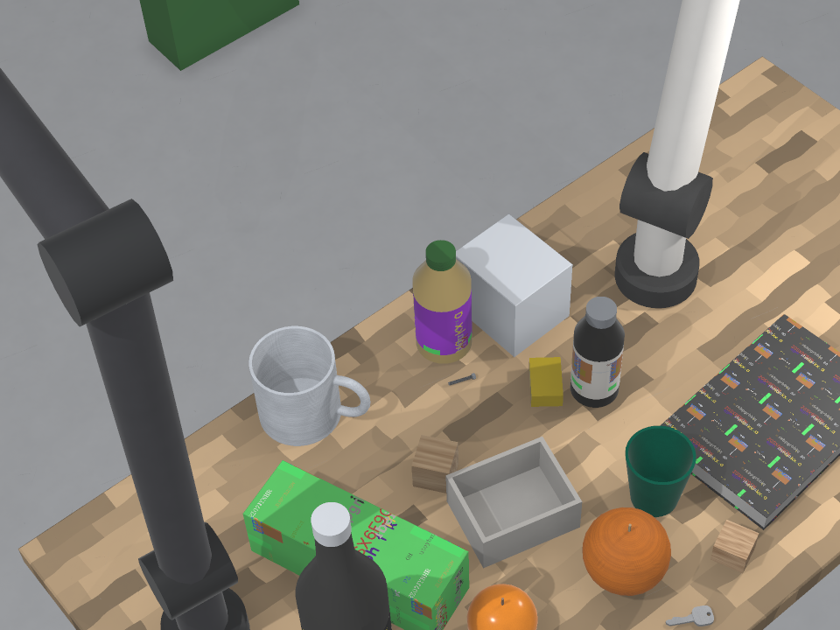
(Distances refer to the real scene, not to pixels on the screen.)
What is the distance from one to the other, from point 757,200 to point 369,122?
4.239 ft

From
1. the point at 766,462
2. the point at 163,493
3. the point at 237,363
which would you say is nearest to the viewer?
the point at 163,493

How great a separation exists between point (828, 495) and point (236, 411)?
60.2 cm

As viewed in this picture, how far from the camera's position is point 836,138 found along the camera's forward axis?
73.91 inches

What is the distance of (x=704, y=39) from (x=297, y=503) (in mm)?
579

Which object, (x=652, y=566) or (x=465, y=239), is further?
(x=465, y=239)

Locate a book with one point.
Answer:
[766, 421]

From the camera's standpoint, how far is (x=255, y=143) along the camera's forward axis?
298.0 centimetres

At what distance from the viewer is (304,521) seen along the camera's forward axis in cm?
150.2

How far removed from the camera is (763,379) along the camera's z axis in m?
1.64

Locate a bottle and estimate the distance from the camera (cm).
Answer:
(597,354), 158.5 cm

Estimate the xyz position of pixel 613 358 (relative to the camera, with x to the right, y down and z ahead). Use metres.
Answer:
(0.192, 0.043, 1.595)

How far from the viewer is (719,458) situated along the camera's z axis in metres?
1.58

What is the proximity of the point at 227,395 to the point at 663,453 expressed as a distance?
3.916 feet

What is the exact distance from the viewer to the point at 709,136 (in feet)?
6.19

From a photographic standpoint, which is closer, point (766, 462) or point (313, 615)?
point (313, 615)

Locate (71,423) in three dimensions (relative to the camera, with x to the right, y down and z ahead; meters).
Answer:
(-0.564, 0.176, 2.606)

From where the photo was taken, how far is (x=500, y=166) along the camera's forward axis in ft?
9.59

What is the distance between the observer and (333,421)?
1641 mm
